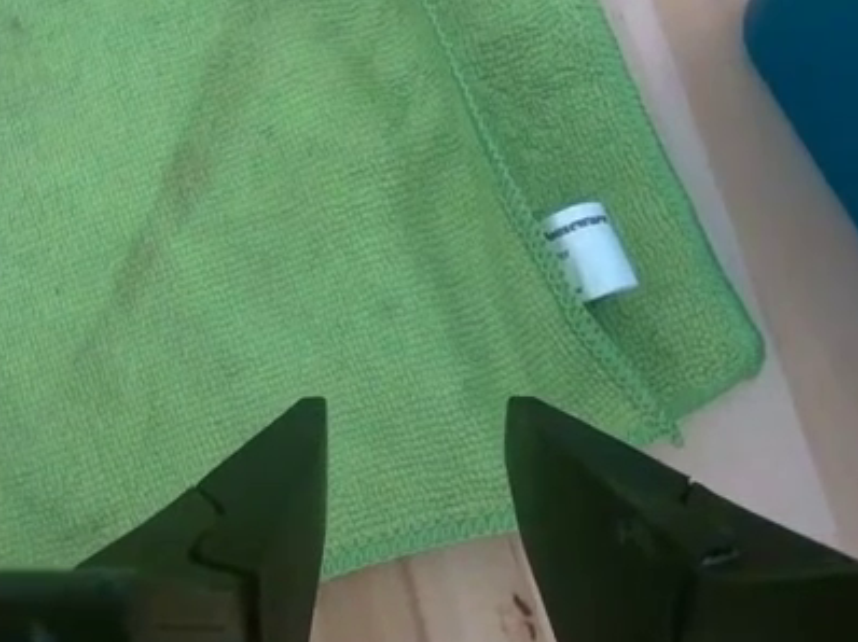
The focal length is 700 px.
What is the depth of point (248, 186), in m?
0.183
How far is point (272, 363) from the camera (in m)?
0.176
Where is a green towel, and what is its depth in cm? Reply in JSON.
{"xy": [205, 134], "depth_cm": 18.6}
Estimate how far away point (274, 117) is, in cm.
18.5
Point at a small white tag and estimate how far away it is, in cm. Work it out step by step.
Pixel: (578, 233)
Edge pixels: (567, 208), (610, 295)
Size in pixels = √((610 - 567)² + (295 - 208)²) = 97 px
Actual size ≈ 2.2 cm
Depth = focal length × actual size / size in pixels = 700 × 2.2 / 97 = 15.9 cm
